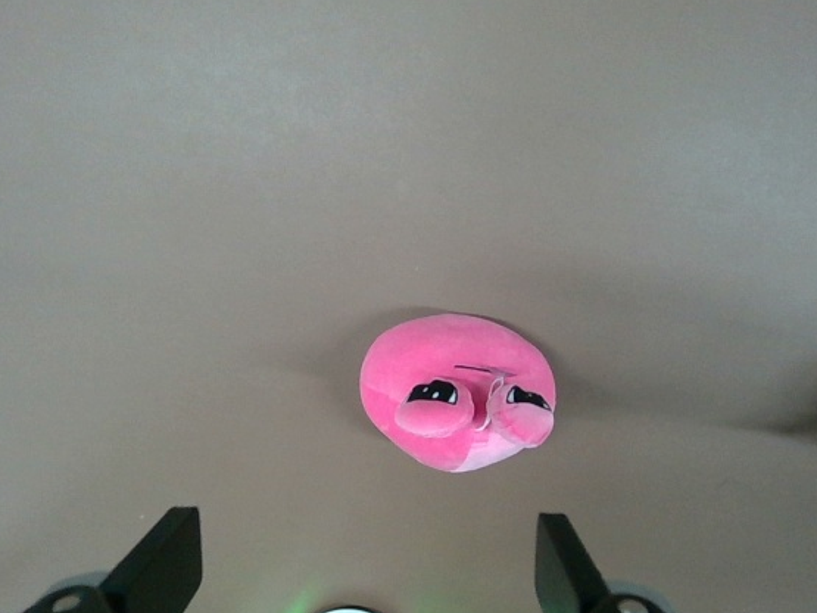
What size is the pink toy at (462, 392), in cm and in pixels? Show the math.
Actual span ≈ 18.8 cm
Opposite edges: (361, 392), (555, 392)
Span in the image = 555 - 361 = 194 px
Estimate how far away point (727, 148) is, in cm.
54.6
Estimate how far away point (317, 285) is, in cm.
60.6
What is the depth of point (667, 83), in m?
0.54
